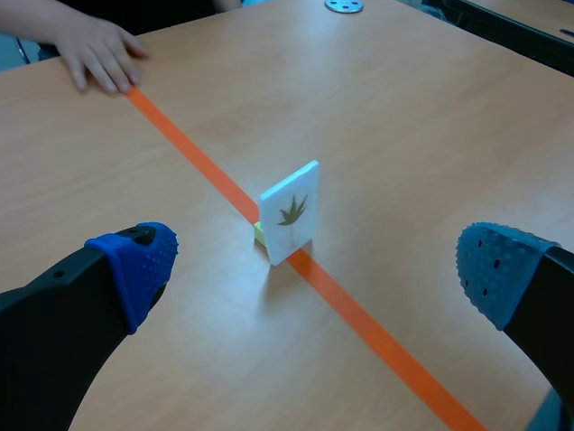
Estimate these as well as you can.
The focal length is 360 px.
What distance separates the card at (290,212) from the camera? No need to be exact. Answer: 28 centimeters
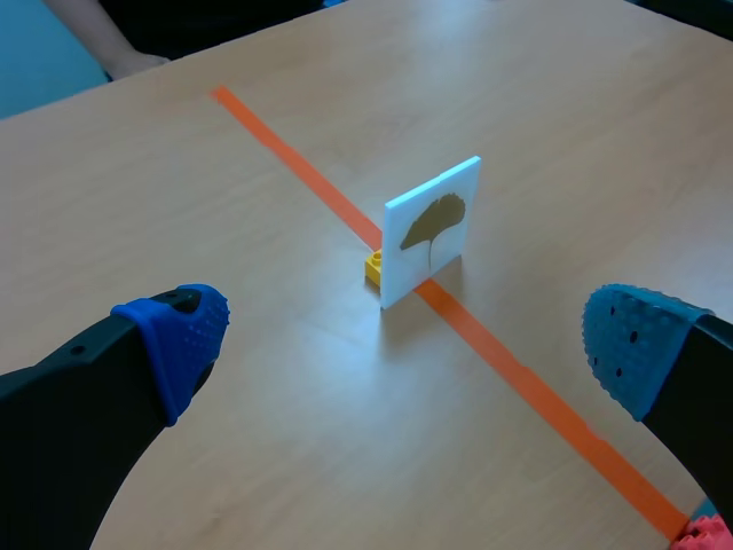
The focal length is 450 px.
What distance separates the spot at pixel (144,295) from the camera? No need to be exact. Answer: 36 centimeters
